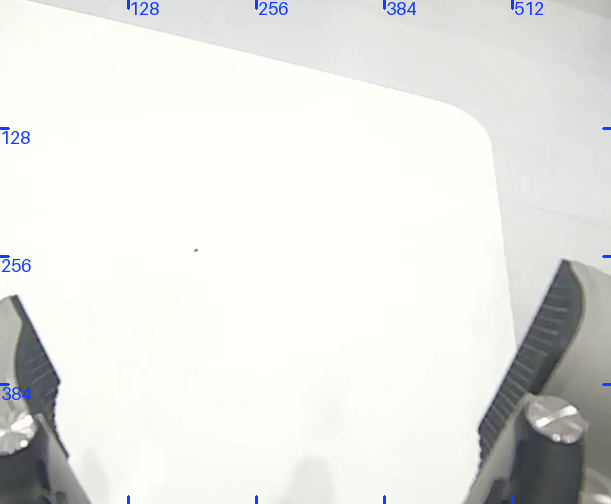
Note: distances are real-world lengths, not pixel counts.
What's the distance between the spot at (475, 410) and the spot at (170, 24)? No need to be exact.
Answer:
Roughly 176 cm.
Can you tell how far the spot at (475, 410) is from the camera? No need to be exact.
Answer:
Close to 32 cm.
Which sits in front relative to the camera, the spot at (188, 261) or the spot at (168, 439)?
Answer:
The spot at (168, 439) is in front.
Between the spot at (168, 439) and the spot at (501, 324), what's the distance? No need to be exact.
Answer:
Estimated: 24 cm.
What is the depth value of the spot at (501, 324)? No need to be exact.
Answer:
Somewhere near 37 cm.
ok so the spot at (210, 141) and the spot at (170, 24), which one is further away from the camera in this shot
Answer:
It's the spot at (170, 24).
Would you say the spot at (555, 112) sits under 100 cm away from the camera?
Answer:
No.
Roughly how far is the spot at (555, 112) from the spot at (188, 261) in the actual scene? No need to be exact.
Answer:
They're about 188 cm apart.
